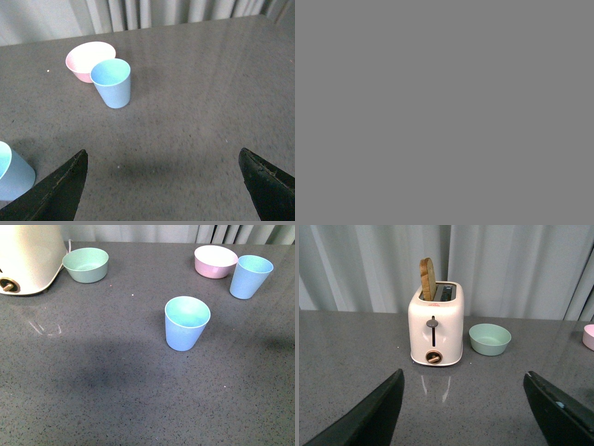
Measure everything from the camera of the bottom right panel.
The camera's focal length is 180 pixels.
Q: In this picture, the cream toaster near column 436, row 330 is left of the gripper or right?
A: left
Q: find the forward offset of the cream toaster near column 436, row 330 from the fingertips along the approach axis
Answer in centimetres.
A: 27.5 centimetres
